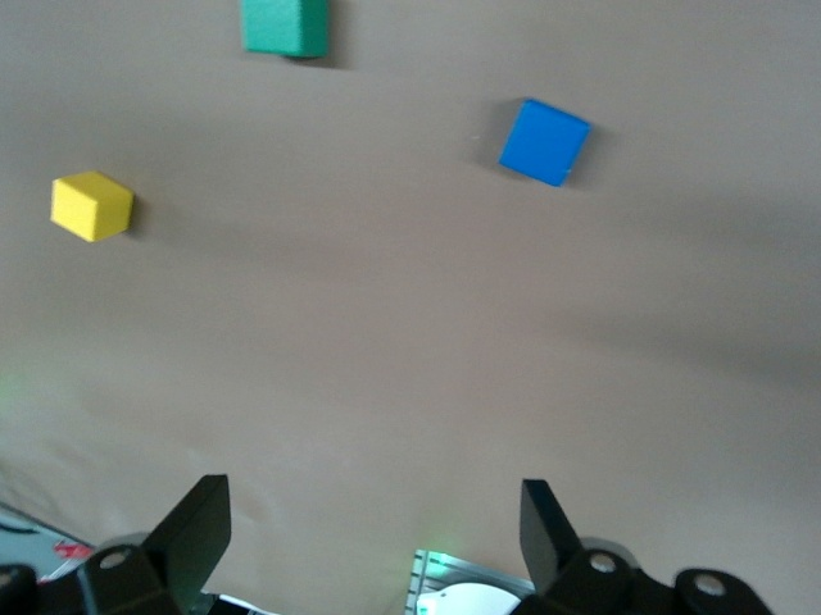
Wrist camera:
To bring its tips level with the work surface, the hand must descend 32.3 cm.
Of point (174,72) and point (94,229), point (94,229) is higher.
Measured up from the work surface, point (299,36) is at 4.7 cm.
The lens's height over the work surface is 43.7 cm.
